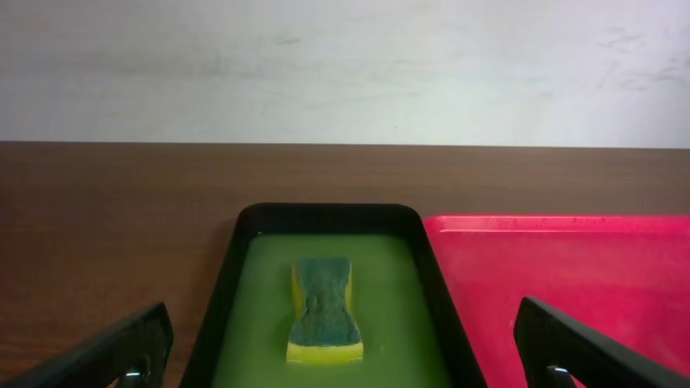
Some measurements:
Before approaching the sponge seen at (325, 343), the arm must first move 15 millimeters left and 135 millimeters down.
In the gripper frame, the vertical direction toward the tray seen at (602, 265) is down.
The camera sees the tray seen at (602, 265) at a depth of 376 millimeters.
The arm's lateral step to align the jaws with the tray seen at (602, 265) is 278 millimeters right.
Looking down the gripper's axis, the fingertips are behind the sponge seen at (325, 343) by 109 millimeters.
